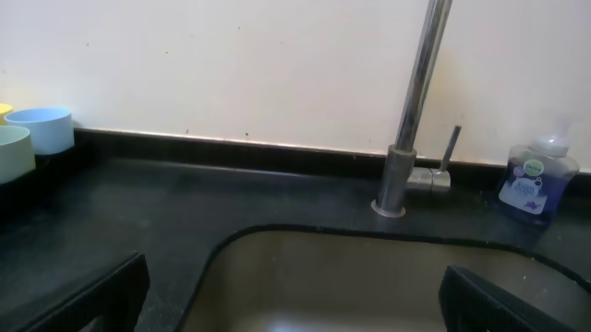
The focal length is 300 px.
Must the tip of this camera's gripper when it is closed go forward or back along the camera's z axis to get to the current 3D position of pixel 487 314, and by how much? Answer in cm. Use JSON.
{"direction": "back", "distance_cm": 2.1}

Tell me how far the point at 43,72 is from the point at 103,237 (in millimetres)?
314

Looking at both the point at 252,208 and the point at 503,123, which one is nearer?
the point at 252,208

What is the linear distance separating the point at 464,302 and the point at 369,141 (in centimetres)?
41.8

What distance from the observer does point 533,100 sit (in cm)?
45.6

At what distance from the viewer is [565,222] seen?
0.429 meters

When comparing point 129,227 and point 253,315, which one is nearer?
point 253,315

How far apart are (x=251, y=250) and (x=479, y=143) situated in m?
0.403

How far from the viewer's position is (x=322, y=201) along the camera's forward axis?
16.96 inches

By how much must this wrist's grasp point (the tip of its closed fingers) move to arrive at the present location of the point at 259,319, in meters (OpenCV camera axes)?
(-0.032, 0.100, 0.171)

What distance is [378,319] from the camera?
276 mm

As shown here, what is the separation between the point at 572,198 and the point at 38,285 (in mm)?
730

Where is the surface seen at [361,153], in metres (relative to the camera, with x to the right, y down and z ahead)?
(0.109, -0.025, 0.490)

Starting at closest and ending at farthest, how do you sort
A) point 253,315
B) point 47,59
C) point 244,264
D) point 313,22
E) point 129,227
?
point 253,315 < point 244,264 < point 129,227 < point 313,22 < point 47,59

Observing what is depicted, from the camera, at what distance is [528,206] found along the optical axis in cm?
42.5

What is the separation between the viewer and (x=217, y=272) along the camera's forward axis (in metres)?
0.308

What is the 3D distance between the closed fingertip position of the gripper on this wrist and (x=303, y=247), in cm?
25.7

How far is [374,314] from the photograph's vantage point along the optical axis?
0.281 metres

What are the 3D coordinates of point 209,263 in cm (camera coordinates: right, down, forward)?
(-8.9, 9.9, 31.6)

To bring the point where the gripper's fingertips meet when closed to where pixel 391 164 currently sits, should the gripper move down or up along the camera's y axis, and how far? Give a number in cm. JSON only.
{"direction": "up", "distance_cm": 4.0}

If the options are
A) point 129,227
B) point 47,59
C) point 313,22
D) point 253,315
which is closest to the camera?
point 253,315

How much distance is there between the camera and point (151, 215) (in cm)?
38.1

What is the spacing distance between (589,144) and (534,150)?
14.6 centimetres

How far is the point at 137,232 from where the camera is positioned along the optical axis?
350 millimetres

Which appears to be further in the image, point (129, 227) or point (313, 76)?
point (313, 76)

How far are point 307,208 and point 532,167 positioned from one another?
315mm

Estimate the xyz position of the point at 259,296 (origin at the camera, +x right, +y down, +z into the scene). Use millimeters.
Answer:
(-33, 123, 290)
